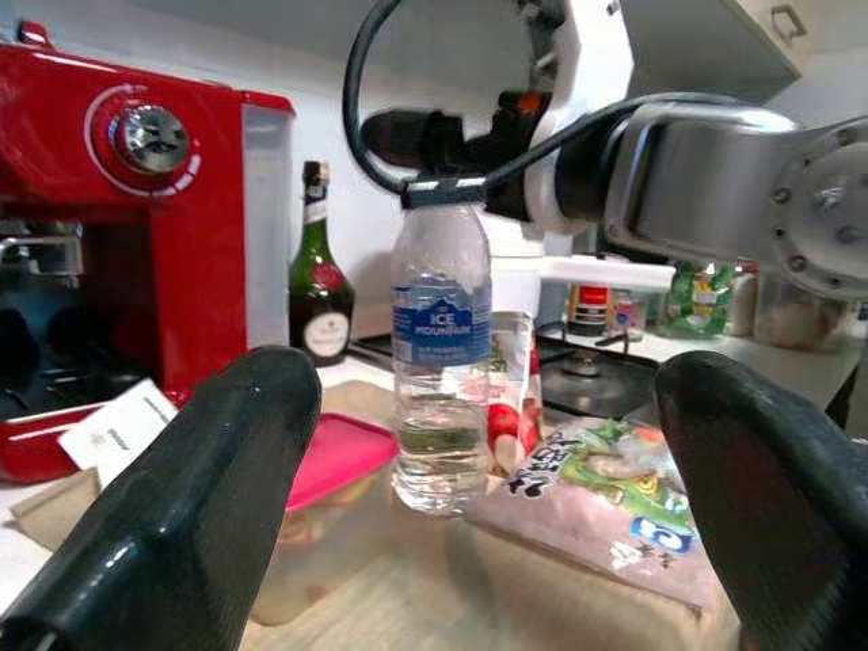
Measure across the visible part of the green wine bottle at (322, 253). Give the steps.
Physical size ~ 23.4 cm
Endpoints: (322, 162), (322, 365)
Apparent size = 365 - 162 = 203 px
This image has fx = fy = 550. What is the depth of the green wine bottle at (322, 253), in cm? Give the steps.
Depth = focal length * physical size / apparent size = 550 * 23.4 / 203 = 63.4 cm
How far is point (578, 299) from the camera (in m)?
0.793
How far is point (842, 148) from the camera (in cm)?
16.5
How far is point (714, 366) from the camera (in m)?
0.088
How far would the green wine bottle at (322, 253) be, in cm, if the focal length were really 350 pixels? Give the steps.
Depth = focal length * physical size / apparent size = 350 * 23.4 / 203 = 40.3 cm
